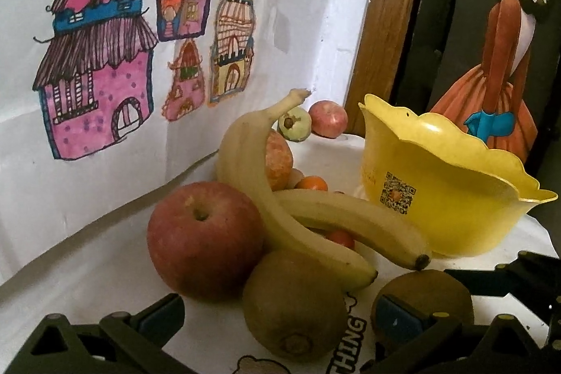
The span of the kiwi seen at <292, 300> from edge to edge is 0.055 meters.
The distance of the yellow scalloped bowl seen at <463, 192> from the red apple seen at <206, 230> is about 0.174 meters.
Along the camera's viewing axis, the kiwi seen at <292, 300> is 0.131 meters out.
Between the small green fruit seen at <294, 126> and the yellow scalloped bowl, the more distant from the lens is the small green fruit.
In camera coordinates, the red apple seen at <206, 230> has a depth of 0.149 meters.
